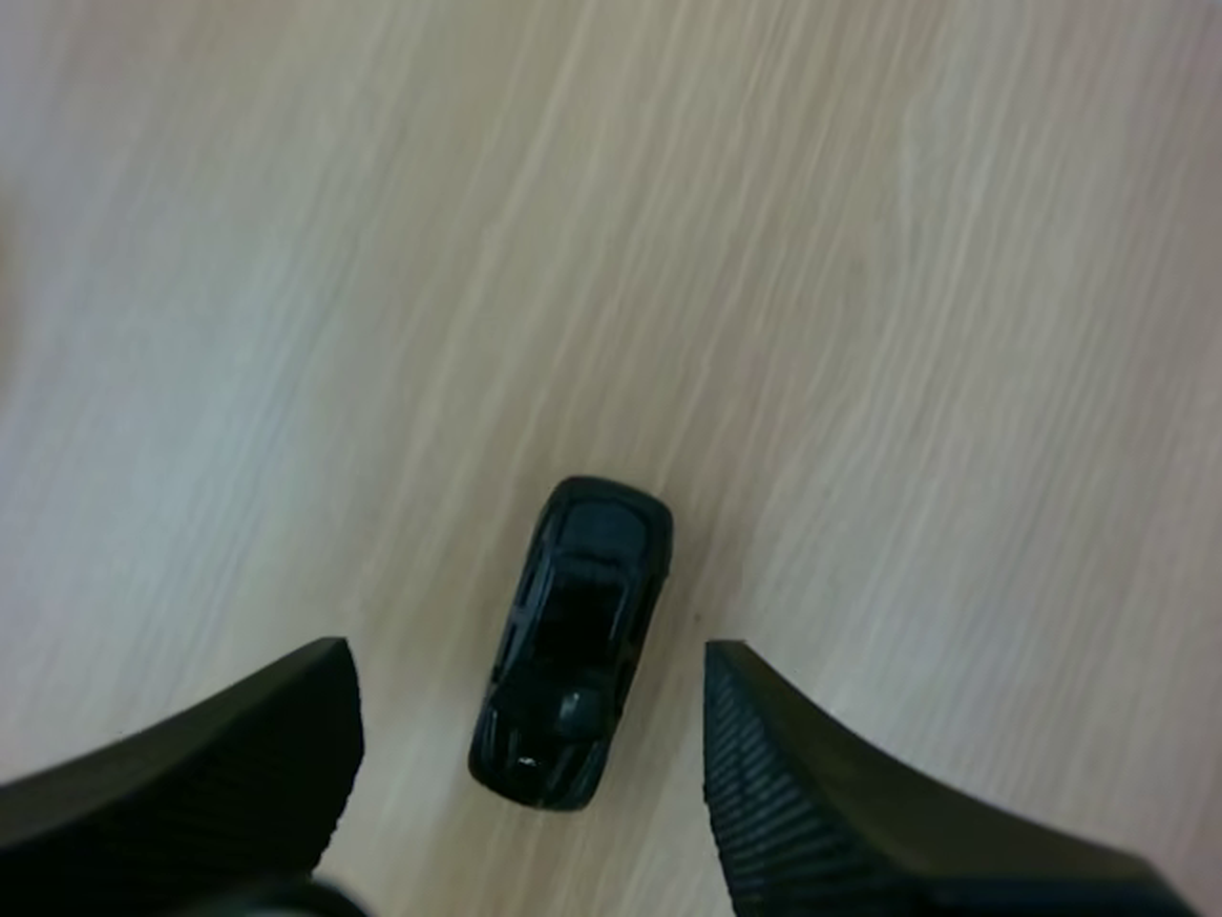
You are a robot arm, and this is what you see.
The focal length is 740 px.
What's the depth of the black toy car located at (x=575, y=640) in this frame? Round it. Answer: 0.14 meters, roughly.
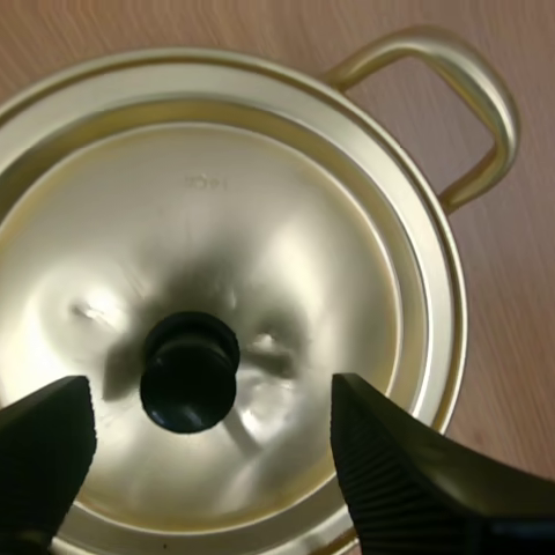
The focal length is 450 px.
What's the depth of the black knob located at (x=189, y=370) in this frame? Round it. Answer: 0.11 meters, roughly.
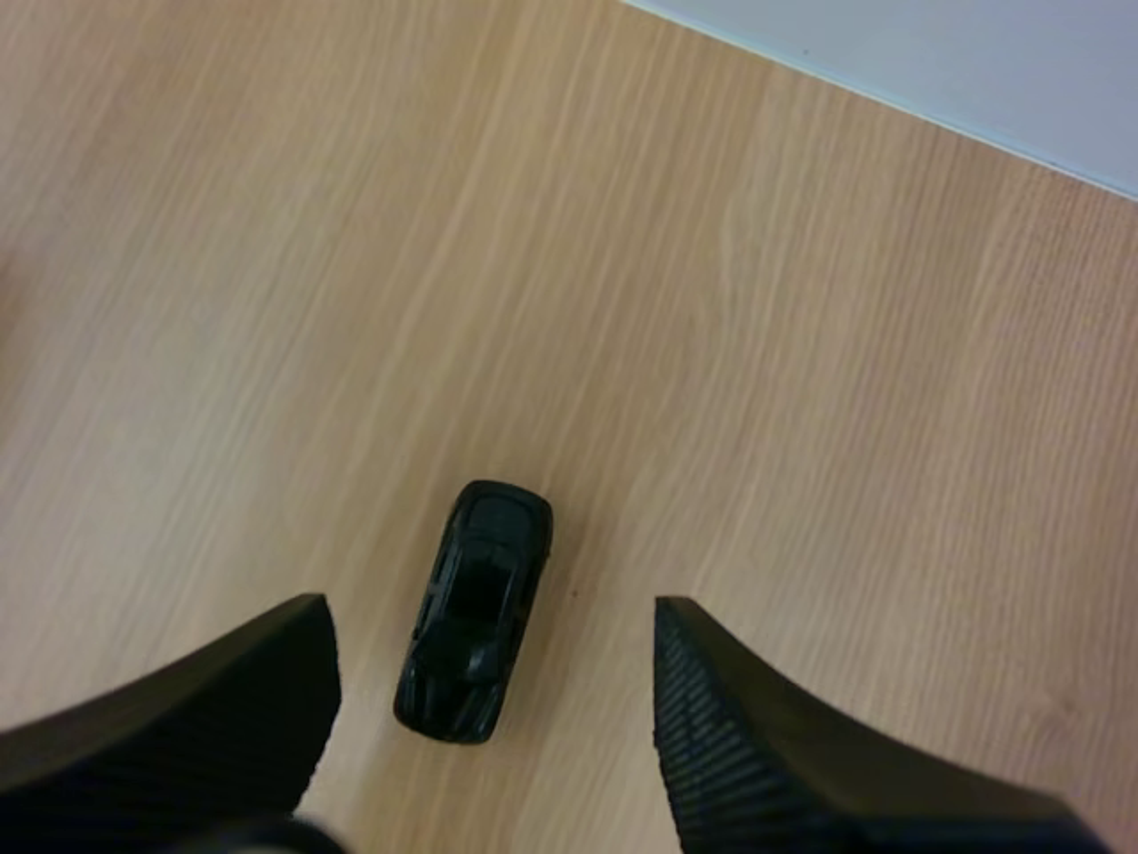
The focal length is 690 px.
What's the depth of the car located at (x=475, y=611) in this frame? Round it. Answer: 0.18 meters, roughly.
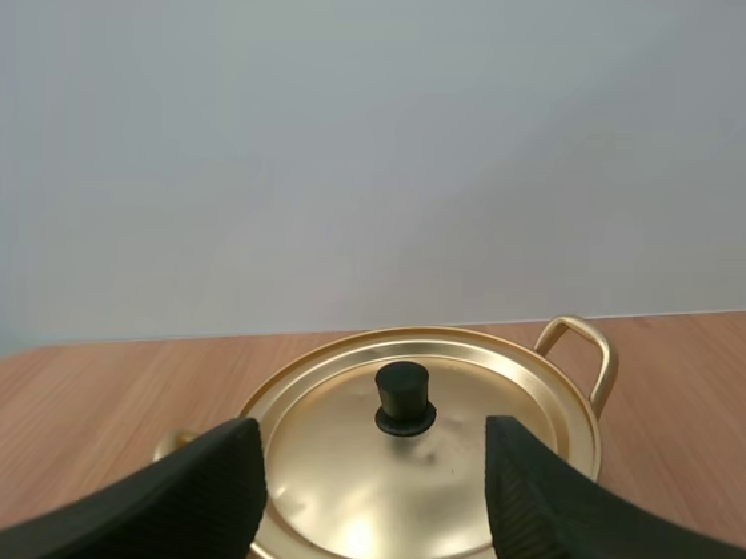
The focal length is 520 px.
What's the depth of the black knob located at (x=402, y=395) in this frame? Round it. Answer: 0.22 meters, roughly.
